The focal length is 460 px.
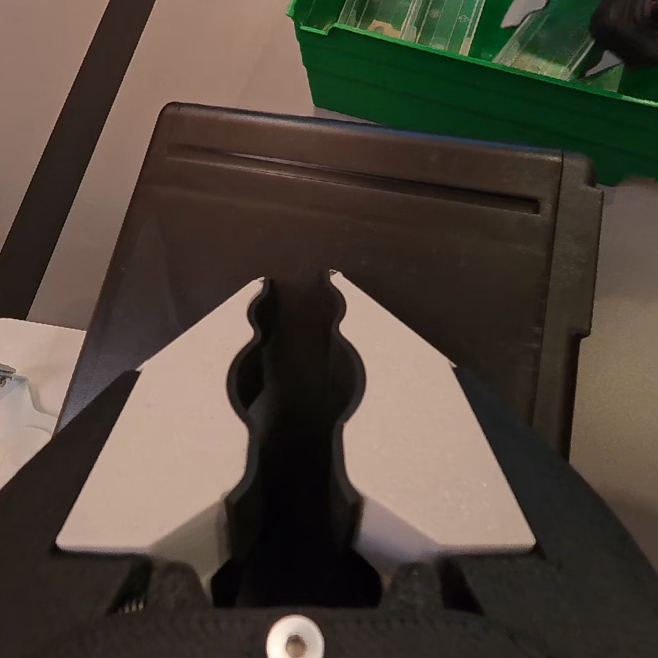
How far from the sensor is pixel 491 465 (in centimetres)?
7.6

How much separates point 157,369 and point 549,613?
7.5 centimetres

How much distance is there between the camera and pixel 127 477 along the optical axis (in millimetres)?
70

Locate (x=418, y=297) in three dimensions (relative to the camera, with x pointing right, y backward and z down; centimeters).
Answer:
(2.8, -15.1, -1.0)

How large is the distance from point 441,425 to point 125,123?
1.470ft

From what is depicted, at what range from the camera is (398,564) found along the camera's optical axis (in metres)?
0.068

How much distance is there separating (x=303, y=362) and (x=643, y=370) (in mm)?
323

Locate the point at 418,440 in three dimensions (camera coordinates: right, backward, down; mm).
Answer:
(15, -80, 19)

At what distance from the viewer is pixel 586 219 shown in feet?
0.515

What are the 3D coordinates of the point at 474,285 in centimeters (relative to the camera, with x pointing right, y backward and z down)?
(4.6, -15.2, -1.4)

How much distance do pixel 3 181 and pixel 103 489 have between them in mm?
460

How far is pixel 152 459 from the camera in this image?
0.073m

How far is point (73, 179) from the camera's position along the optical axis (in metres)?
0.405

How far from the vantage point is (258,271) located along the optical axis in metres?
0.156

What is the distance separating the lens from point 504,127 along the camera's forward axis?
1.190ft

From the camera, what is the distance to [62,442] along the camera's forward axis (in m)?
0.075
